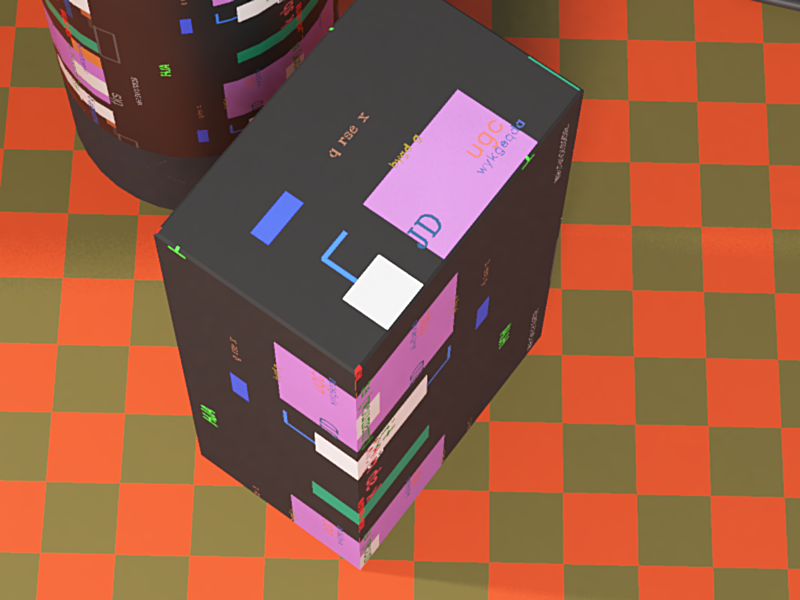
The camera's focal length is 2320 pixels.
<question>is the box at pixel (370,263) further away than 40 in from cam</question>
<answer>nope</answer>
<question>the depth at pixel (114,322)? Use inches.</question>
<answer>28.6</answer>
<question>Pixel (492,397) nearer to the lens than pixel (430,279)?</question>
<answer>nope</answer>
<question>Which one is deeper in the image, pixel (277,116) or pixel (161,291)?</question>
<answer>pixel (161,291)</answer>
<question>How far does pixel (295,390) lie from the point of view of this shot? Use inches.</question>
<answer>23.1</answer>
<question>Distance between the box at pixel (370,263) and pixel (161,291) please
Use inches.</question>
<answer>7.4</answer>
